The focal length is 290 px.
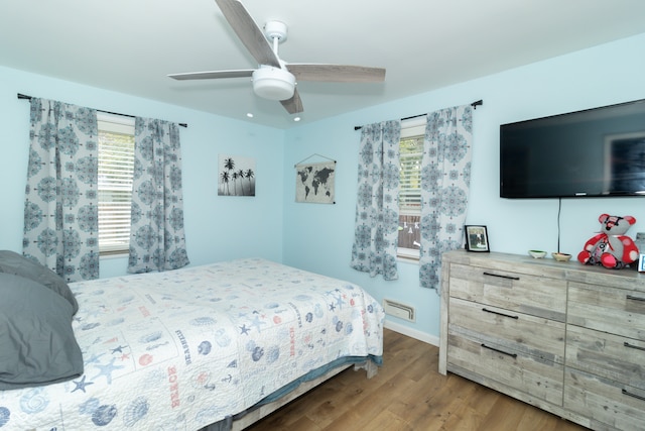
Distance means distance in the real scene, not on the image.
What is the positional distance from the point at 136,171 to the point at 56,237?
0.94 meters

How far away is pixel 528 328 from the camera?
1967 millimetres

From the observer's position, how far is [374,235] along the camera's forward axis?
330cm

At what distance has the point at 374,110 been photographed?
3395 millimetres

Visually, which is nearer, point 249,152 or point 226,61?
point 226,61

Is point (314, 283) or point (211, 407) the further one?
point (314, 283)

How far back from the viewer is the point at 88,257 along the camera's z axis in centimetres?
290

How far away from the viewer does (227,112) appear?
3684mm

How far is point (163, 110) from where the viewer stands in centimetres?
338

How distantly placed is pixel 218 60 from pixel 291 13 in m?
0.88

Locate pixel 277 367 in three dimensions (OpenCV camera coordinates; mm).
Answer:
(-260, 883, 1685)

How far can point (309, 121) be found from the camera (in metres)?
4.05

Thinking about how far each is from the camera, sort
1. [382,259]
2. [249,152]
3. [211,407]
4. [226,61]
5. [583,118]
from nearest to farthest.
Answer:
[211,407] → [583,118] → [226,61] → [382,259] → [249,152]

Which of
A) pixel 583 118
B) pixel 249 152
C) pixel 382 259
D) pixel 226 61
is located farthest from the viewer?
pixel 249 152

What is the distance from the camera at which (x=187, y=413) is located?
1339mm

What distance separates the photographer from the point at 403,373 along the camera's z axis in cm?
240

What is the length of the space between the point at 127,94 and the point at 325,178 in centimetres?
241

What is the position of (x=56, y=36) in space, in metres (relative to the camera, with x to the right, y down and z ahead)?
(-1.88, -1.26, 2.05)

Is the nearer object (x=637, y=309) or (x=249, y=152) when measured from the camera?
(x=637, y=309)

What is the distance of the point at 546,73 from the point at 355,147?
6.23 ft

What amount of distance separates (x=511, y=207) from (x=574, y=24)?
130 centimetres

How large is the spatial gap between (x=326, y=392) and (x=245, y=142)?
3228 millimetres

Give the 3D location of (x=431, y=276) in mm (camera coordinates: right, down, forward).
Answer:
(1075, 594, 2854)
